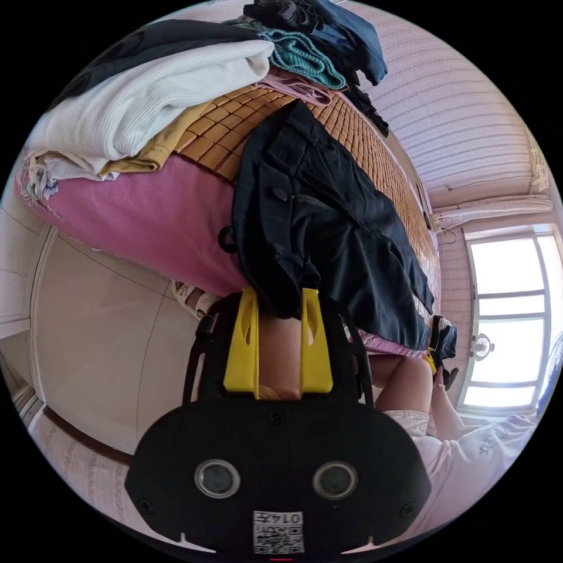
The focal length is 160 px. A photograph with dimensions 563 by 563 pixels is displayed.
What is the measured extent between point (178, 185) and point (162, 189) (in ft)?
0.074

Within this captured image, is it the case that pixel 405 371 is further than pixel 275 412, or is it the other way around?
pixel 405 371

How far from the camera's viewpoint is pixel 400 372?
591 millimetres

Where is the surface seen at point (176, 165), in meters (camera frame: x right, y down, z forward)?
(-0.147, -0.166, 0.158)

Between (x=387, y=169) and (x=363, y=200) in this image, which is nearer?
(x=363, y=200)

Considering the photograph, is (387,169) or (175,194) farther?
(387,169)

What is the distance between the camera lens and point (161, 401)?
23.74 inches

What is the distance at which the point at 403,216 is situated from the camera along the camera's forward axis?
0.657 metres

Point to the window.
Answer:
(509, 316)

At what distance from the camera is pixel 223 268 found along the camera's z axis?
212 millimetres

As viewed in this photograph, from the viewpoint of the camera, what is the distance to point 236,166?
20.2 cm

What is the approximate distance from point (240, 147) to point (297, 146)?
0.321 ft

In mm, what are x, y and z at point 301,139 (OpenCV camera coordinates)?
(32, -273, 231)

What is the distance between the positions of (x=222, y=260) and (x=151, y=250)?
0.100 m

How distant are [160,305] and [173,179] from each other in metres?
0.712

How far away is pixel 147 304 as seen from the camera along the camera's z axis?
2.055ft

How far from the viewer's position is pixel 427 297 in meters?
0.782

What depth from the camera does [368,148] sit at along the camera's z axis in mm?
501
